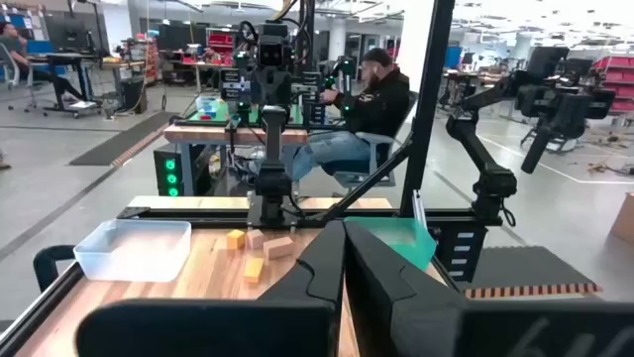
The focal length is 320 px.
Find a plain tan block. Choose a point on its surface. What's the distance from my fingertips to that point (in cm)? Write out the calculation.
Where the fingertips would meet: pixel (348, 237), depth ≈ 11.0 cm
Plain tan block: pixel (278, 247), depth ≈ 71.4 cm
Forward = object depth - fingertip depth = 71.4 - 11.0 = 60.4 cm
Right of the fingertips ≈ -10.0 cm
Down from the fingertips ≈ 12.7 cm
Straight-line distance = √(forward² + right² + down²) = √(60.4² + (-10.0)² + 12.7²) = 62.5 cm
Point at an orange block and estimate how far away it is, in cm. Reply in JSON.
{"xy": [254, 267], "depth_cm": 66.7}
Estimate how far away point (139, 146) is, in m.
4.051
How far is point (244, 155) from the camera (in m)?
2.698
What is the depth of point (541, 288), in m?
1.937
